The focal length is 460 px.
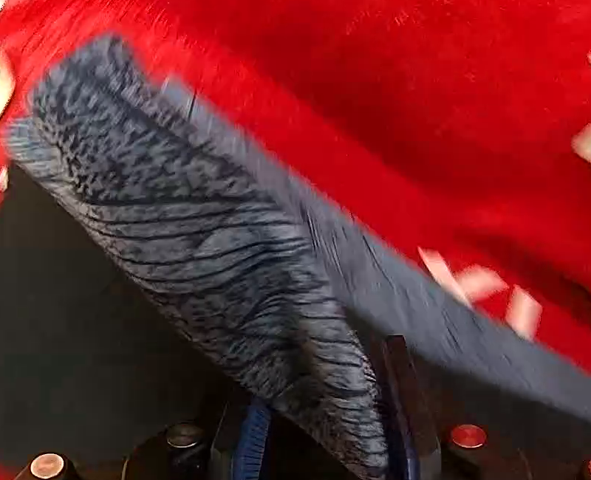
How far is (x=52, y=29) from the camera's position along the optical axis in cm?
21.3

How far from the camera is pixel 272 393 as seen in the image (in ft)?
0.34

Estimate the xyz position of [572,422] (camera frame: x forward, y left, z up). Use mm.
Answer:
(264, -195, -133)

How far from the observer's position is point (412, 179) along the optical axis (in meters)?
0.27

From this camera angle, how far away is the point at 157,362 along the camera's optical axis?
0.17 metres

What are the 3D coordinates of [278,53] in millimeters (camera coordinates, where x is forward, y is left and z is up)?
(225, 10, 97)

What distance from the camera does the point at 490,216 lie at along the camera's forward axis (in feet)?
0.91

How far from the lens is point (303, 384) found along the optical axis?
0.347 ft

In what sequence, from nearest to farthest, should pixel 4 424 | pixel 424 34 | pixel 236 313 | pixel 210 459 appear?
pixel 210 459 < pixel 236 313 < pixel 4 424 < pixel 424 34

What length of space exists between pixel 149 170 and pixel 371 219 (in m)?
0.20

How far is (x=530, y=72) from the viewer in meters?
0.19

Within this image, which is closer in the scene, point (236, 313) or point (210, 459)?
point (210, 459)

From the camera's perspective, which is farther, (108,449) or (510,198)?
(510,198)

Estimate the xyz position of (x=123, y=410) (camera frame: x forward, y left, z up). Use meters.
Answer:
(0.164, 0.069, -0.068)

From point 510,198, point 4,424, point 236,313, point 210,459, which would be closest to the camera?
point 210,459

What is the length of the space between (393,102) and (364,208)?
0.226ft

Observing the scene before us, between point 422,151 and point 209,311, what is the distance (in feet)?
0.62

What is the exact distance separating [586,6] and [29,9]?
296 millimetres

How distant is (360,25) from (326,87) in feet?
0.15

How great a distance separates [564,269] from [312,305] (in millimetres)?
241

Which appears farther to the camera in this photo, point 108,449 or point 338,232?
point 338,232

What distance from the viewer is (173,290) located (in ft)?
0.32

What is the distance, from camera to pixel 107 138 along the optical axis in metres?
0.09
